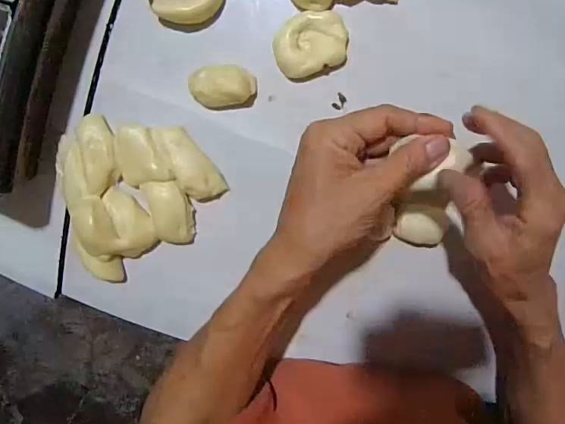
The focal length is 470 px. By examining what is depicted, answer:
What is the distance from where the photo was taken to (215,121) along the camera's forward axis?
36.9 centimetres

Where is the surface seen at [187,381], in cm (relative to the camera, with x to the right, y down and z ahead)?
(-7.1, 12.5, 32.1)

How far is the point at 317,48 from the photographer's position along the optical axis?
34.2 cm

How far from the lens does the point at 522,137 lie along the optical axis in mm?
248

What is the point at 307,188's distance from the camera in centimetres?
27.7

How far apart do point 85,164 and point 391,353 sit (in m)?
0.313

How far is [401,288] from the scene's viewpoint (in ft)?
1.288

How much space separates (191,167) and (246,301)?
12.3cm

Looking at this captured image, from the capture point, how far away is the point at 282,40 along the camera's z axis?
1.135ft

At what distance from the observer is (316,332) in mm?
404

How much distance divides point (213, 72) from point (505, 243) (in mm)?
245

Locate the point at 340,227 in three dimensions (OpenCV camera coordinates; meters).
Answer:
(0.034, 0.009, 0.271)

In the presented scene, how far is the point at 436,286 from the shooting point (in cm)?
39.0

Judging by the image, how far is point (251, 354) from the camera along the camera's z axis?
323 mm

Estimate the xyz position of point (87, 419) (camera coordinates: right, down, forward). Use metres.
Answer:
(-0.324, 0.348, 0.668)
